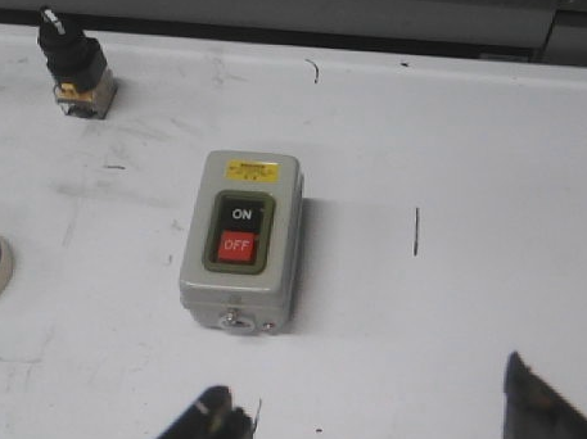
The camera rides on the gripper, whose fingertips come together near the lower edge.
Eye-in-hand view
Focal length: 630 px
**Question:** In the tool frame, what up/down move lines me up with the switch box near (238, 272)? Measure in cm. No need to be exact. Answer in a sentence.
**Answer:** The TCP, moving up or down in the gripper's own frame to center on the switch box near (238, 272), needs to go 5 centimetres down.

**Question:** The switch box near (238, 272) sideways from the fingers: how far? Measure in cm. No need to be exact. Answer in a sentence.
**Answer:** Compared with the fingertips, the switch box near (238, 272) sits off to the side by 7 centimetres to the left.

